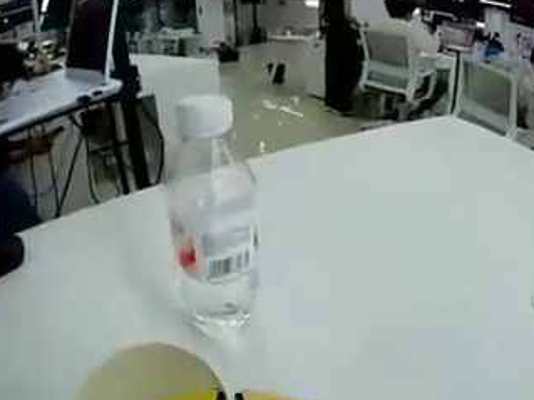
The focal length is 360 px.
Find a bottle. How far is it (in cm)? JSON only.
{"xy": [210, 183], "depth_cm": 21.0}
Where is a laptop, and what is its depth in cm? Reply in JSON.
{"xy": [19, 111], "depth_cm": 48.3}
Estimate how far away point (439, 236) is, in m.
0.368
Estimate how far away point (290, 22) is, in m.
4.865
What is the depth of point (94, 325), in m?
0.291
